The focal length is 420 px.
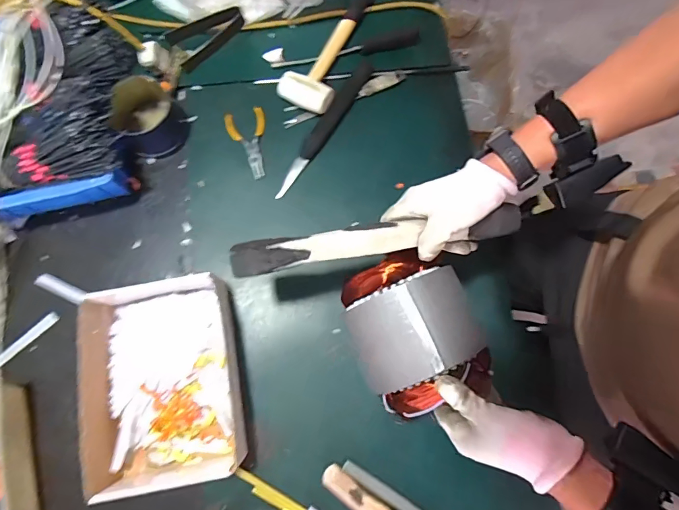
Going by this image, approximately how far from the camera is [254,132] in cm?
66.5

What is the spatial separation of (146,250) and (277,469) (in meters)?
0.361

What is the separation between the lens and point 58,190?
1.847 ft

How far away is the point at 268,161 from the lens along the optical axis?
660mm

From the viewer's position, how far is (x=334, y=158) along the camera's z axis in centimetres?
66.6

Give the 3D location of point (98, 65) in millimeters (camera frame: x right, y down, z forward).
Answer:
(-327, -258, 552)

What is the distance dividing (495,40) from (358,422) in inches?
41.40

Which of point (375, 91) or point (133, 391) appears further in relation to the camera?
point (375, 91)

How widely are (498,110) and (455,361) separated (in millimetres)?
795

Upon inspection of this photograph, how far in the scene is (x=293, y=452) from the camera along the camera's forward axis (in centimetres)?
57.6

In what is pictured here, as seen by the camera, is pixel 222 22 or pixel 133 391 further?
pixel 222 22

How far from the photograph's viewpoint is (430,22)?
2.320ft

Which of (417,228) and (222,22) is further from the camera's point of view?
(222,22)

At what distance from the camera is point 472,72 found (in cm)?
116.6

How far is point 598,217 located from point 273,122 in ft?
1.596

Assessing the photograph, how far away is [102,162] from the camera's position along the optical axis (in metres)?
0.557

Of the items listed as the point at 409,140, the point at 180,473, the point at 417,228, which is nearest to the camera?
the point at 417,228

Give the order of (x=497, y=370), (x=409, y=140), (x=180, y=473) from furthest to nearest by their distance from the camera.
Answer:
(x=409, y=140)
(x=497, y=370)
(x=180, y=473)

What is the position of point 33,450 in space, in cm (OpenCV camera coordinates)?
(-41.4, 26.2, 57.8)

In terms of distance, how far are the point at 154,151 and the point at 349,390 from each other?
47.6cm

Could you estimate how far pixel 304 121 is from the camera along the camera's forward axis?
67.5 centimetres

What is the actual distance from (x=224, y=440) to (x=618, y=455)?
0.447 meters

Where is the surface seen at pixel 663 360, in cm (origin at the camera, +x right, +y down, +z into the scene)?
(25.0, 8.1, 33.4)
